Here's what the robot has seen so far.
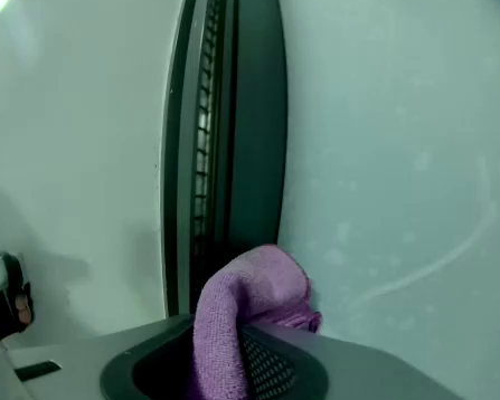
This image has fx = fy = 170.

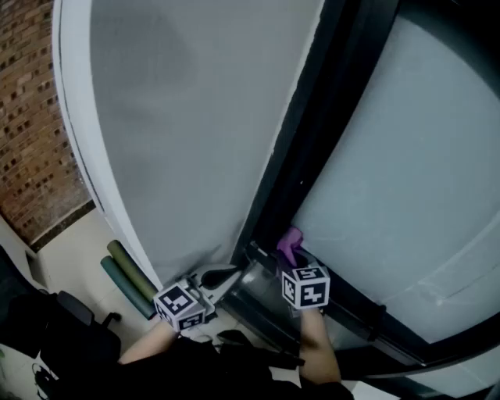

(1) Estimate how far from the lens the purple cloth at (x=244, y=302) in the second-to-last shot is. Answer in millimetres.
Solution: 91 millimeters
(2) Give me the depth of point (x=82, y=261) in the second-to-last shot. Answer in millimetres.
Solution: 138 millimeters
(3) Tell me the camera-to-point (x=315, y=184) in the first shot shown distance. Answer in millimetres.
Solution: 126 millimeters
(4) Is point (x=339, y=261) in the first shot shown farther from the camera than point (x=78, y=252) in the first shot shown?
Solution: no
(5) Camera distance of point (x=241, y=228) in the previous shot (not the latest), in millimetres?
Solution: 123 millimeters
